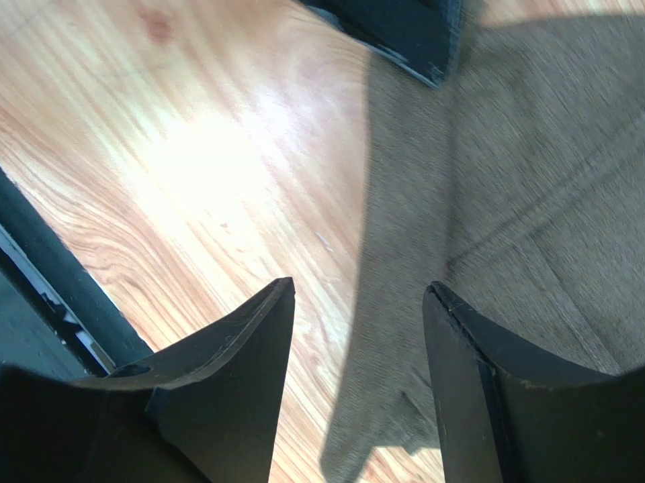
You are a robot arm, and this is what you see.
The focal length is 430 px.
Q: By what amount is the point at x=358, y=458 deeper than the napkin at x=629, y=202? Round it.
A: roughly 5 cm
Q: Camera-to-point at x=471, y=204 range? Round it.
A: roughly 21 cm
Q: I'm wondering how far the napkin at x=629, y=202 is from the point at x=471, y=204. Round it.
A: roughly 8 cm
